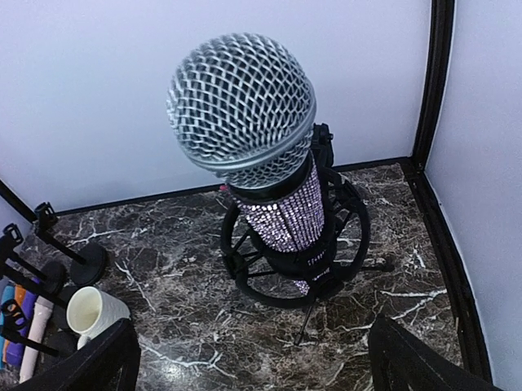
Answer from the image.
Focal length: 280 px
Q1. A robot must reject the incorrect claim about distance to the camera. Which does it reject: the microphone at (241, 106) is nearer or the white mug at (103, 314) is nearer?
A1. the white mug is nearer

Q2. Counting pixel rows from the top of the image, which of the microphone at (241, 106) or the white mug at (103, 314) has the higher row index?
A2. the white mug

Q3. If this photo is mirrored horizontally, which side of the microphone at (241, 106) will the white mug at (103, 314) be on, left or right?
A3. right

